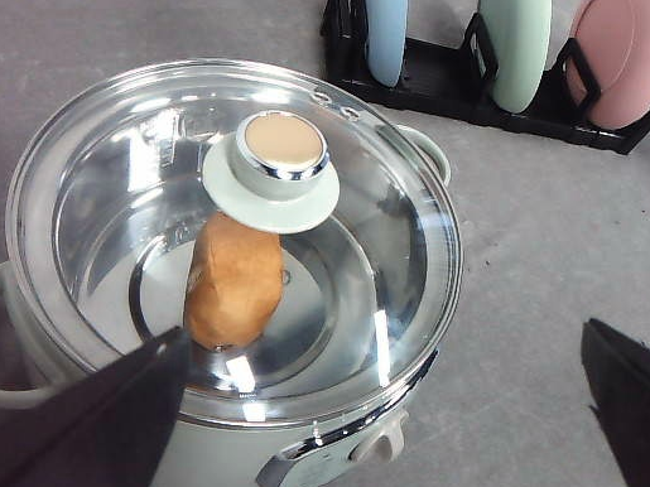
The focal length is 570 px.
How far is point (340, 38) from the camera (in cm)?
60.0
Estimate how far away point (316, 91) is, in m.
0.396
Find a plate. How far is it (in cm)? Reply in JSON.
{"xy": [514, 5], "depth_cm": 59.3}
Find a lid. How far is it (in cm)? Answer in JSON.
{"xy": [114, 194], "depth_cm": 35.9}
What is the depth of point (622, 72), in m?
0.643
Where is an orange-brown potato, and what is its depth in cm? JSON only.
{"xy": [234, 292], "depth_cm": 32.8}
